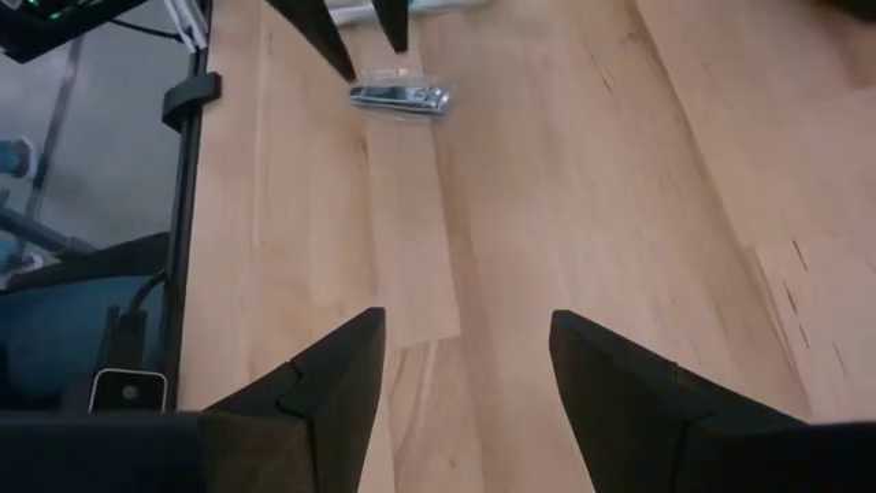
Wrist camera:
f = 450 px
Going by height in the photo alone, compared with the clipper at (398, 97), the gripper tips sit lower.
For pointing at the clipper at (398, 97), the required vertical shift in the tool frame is up.
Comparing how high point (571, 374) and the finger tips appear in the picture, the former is lower.
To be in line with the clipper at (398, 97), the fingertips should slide 1.4 in to the left.
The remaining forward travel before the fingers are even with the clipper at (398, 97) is 8.5 in.
